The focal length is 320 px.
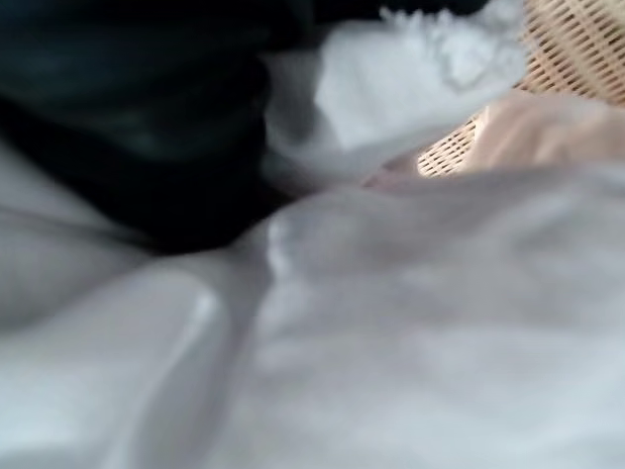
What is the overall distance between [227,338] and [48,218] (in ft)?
0.152

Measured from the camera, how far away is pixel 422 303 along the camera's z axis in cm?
8.2

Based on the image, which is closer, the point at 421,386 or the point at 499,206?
the point at 421,386

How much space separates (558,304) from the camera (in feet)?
0.259

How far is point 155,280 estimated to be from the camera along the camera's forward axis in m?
0.060

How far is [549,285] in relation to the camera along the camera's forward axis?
8.2 centimetres

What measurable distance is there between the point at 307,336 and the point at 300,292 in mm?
16

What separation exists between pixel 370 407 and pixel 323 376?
12 mm

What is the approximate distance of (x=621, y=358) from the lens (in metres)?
0.062

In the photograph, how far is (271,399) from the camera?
6.4cm

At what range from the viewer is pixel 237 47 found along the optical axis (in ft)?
0.213

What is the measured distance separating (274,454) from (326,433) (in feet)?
0.038

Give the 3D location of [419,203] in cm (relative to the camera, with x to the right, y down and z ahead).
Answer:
(2.7, -0.8, 8.1)

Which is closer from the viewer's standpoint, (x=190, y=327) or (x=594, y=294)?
(x=190, y=327)

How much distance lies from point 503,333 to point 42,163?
0.108m

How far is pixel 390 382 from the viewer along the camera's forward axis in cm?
7.1

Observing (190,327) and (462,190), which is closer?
(190,327)

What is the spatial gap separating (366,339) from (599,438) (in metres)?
0.044

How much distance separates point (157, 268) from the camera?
62 mm

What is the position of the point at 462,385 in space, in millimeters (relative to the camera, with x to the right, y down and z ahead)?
(33, 33, 70)

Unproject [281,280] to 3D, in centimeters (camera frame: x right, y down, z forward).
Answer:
(-0.7, 1.0, 6.7)
